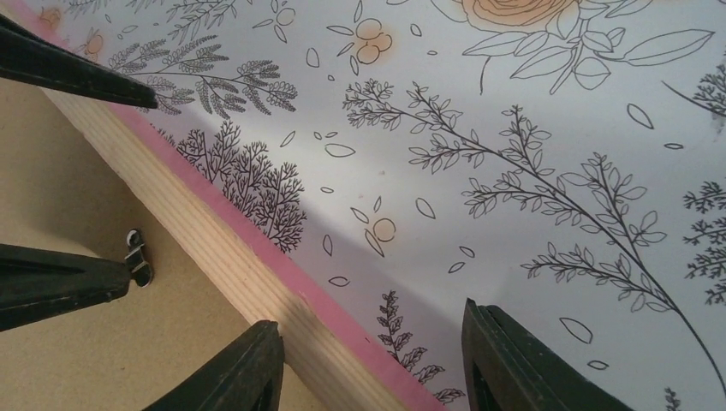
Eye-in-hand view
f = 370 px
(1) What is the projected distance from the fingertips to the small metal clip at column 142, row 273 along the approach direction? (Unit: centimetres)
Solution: 3.2
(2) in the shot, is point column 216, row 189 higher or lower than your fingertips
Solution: Higher.
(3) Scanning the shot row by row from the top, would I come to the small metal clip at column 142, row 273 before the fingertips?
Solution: Yep.
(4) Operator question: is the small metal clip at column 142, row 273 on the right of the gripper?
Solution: Nope.
